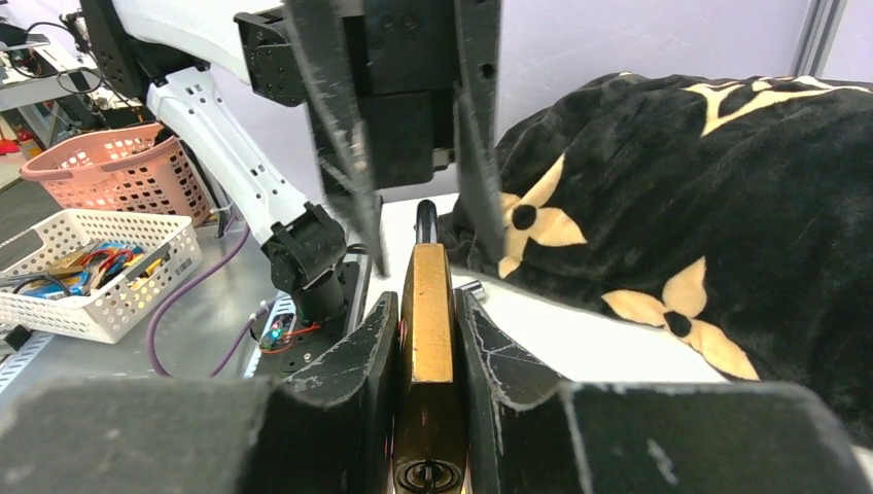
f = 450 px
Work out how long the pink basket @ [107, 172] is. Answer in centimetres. Around 29.1 centimetres, longest side.
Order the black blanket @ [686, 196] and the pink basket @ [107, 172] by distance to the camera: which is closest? The black blanket is the nearer one.
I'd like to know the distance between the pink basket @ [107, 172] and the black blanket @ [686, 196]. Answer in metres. It's about 0.867 metres.
